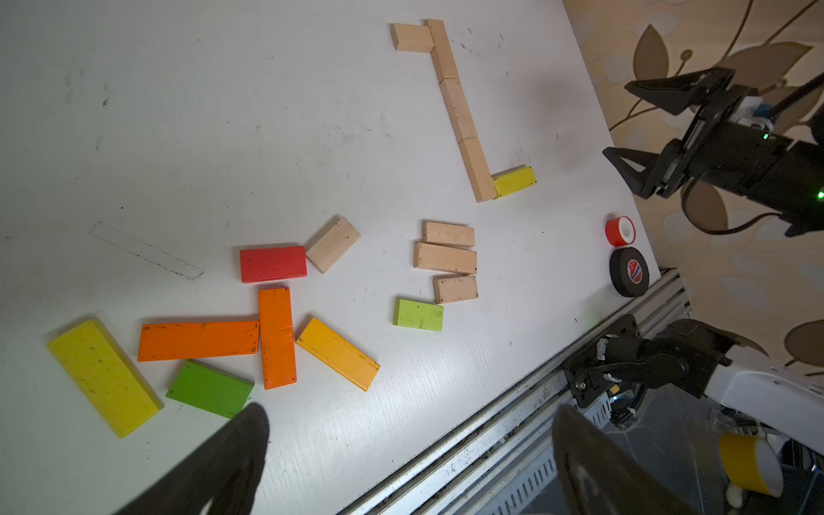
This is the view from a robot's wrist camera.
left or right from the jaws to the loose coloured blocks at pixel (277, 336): left
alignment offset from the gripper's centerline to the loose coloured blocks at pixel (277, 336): 0.129 m to the left; 0.103 m down
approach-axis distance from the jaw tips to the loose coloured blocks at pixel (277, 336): 0.154 m
